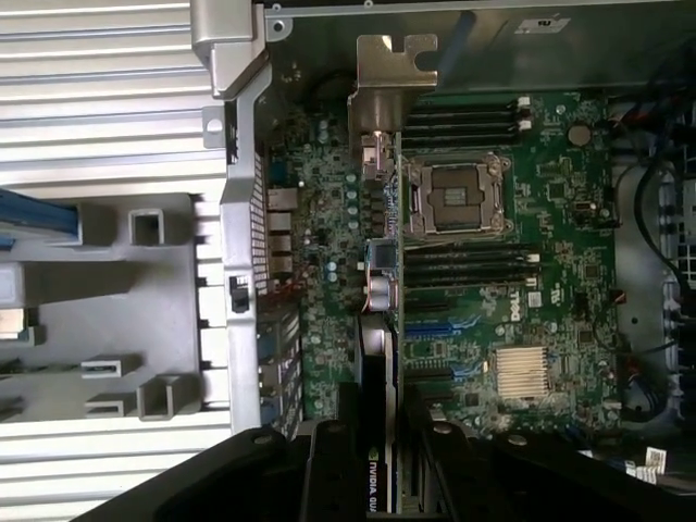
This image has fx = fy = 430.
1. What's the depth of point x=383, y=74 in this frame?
5.4 in.
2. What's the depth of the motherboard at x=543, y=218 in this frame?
15.0 in.
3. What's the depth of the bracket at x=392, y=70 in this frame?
5.4 in.
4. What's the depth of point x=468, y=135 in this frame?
14.9 in.
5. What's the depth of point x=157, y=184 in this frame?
15.8 in.
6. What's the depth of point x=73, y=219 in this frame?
14.1 in.
